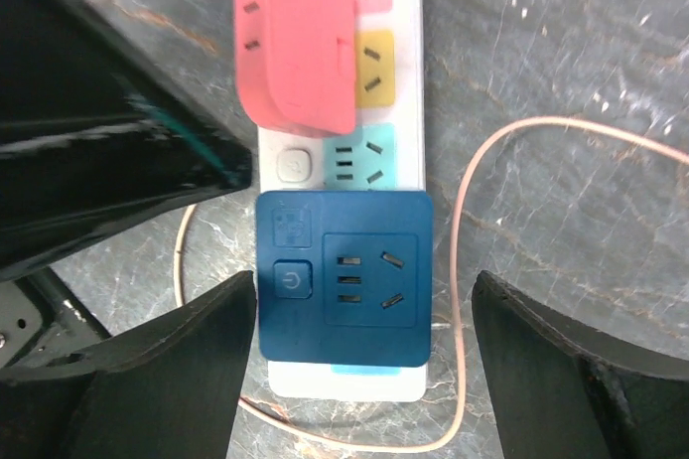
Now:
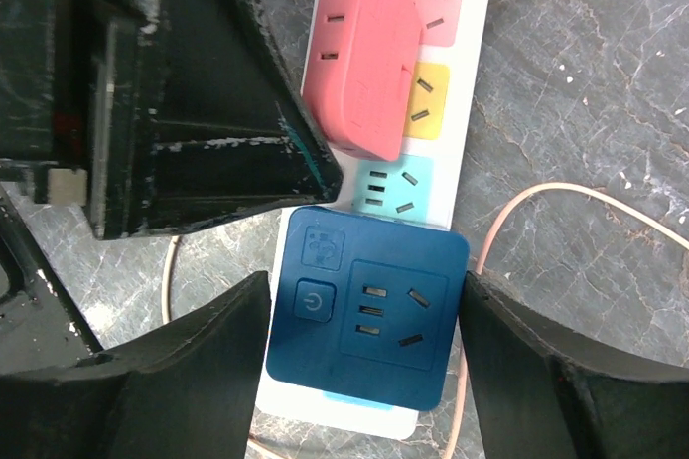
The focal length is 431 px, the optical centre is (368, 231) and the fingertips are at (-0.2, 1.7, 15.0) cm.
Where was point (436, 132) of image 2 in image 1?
[392, 97]
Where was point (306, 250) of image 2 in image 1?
[276, 233]
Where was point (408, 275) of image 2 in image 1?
[378, 239]
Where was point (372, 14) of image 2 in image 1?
out of view
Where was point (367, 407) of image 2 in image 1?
[376, 374]
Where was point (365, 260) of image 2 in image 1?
[334, 232]
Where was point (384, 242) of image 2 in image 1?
[349, 212]
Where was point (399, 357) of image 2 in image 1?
[384, 319]
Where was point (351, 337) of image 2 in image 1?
[335, 308]
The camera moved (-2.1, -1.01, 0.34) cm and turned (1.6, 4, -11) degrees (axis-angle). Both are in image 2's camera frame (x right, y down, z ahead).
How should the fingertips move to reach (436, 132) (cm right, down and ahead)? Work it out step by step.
Match in image 1: (392, 97)
Lens distortion: small
With the camera's turn undone = (392, 97) rotated by (-1.6, -4, 11) degrees = (386, 115)
Shift in x = 386 - 436 = -50 px
Pixels from centre = 386 - 368 = 18 px
Depth = (focal length · move right - pixels from centre · move ahead) / shift = (431 · (-2.1) - 18 · 0.34) / (-50) = (-905.1 - 6.12) / (-50) = -911.22 / (-50) = 18.2 cm
Right of the camera = (x - centre x) · depth / focal length = (436 - 368) · 18.2 / 431 = 2.9 cm
Down from the camera = (y - centre y) · depth / focal length = (132 - 231) · 18.2 / 431 = -4.2 cm
From the fingertips = (right, down, depth) - fingertips = (2.9, -4.2, 18.2) - (-0.2, 1.7, 15.0) = (3.1, -5.9, 3.2) cm
Between the fingers? no
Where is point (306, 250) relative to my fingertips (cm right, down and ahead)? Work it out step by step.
Match in image 1: (276, 233)
Lens distortion: small
With the camera's turn undone = (276, 233) rotated by (-1.6, -4, 11) degrees = (244, 224)
Shift in x = 244 - 306 = -62 px
Pixels from centre = 244 - 368 = -124 px
Depth = (focal length · move right - pixels from centre · move ahead) / shift = (431 · (-2.1) - (-124) · 0.34) / (-62) = (-905.1 - (-42.16)) / (-62) = -862.94 / (-62) = 13.9 cm
Right of the camera = (x - centre x) · depth / focal length = (306 - 368) · 13.9 / 431 = -2.0 cm
Down from the camera = (y - centre y) · depth / focal length = (250 - 231) · 13.9 / 431 = 0.6 cm
From the fingertips = (right, down, depth) - fingertips = (-2.0, 0.6, 13.9) - (-0.2, 1.7, 15.0) = (-1.8, -1.1, -1.1) cm
Between the fingers? maybe
